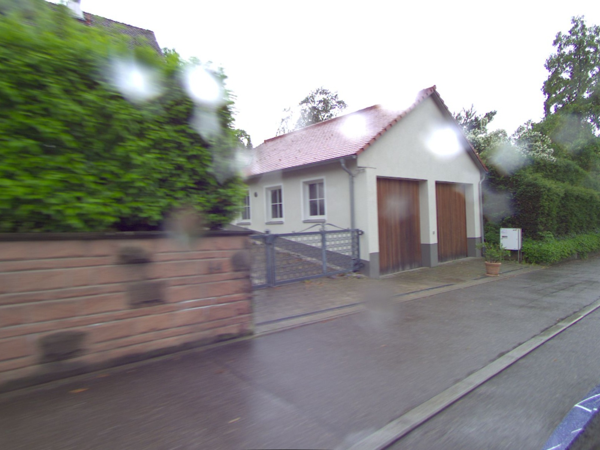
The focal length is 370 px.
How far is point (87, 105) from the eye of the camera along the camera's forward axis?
147 inches

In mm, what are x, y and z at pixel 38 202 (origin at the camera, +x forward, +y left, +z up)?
(3370, 2423, 200)

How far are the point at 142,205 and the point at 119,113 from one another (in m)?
0.96

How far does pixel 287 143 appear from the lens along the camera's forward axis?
49.9 ft

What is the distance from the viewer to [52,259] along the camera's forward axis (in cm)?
341

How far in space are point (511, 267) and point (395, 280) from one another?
5.38 meters

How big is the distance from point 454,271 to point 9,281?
10723 millimetres

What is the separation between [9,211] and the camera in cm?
325

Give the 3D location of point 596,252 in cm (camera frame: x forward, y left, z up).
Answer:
(1833, -1417, -129)

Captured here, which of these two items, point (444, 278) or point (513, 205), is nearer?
point (444, 278)

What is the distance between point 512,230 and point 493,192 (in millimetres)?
2199

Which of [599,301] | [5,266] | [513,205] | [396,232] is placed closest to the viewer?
[5,266]

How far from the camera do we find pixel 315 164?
10.9 m

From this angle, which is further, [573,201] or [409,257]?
[573,201]

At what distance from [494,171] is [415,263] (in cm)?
621

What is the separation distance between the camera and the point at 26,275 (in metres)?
3.27

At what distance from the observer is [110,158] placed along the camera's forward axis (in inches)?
154

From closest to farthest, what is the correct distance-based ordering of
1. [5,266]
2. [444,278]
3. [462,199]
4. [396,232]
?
[5,266] < [444,278] < [396,232] < [462,199]

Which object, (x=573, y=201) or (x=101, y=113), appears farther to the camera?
(x=573, y=201)

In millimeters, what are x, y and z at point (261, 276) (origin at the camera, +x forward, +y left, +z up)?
(7850, 821, -1057)

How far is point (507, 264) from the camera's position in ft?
41.6

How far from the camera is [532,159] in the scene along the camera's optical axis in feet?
54.7

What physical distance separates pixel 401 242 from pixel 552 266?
5.82 m
